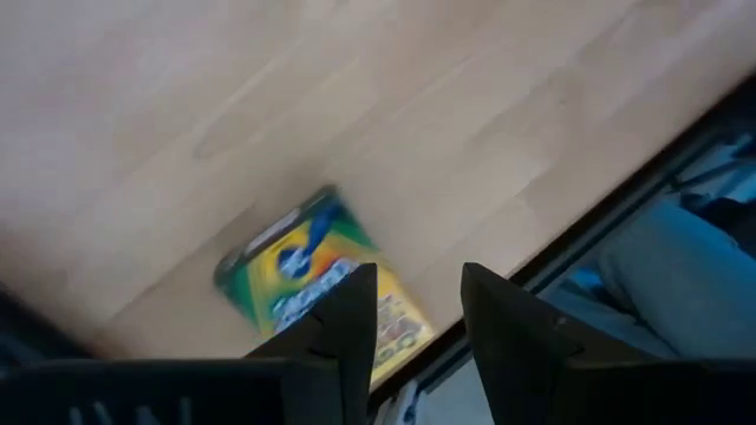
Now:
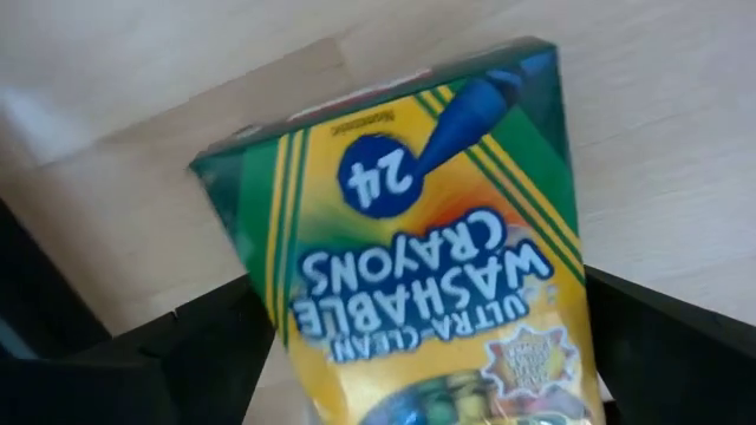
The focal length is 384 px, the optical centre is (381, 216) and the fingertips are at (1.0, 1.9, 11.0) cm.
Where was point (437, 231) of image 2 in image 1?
[323, 275]
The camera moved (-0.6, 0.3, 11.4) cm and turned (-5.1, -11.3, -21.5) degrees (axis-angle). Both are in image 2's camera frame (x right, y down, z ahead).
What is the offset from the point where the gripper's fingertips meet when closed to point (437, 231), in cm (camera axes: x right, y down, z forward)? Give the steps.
In image 1: (323, 275)
Lens distortion: too large to triangulate
Estimated depth ~ 7.8 cm
Right of the camera = (x - centre x) * depth / focal length = (437 - 381) * 7.8 / 384 = 1.1 cm
Down from the camera = (y - centre y) * depth / focal length = (231 - 216) * 7.8 / 384 = 0.3 cm
Offset = (right, down, depth) - fingertips = (1.1, 0.3, 7.8) - (1.0, 1.9, 11.0) = (0.1, -1.6, -3.2) cm
Between the fingers? no
